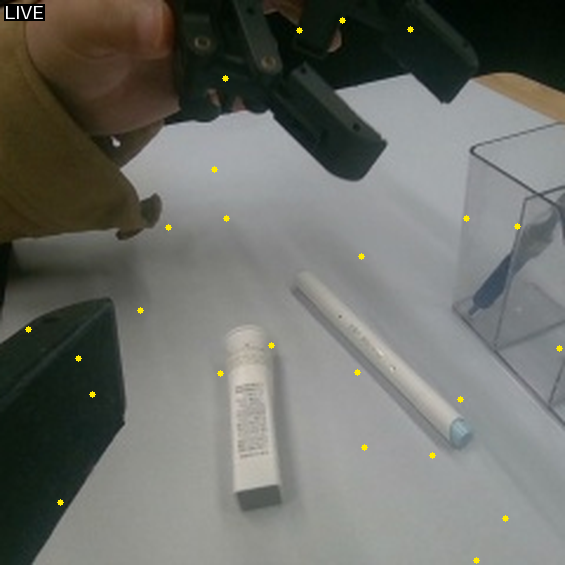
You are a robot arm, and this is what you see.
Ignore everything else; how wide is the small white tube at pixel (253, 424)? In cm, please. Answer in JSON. {"estimate_cm": 2.0}
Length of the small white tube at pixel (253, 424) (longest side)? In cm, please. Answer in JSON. {"estimate_cm": 8.9}
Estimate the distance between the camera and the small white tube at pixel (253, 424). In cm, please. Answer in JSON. {"estimate_cm": 22.6}
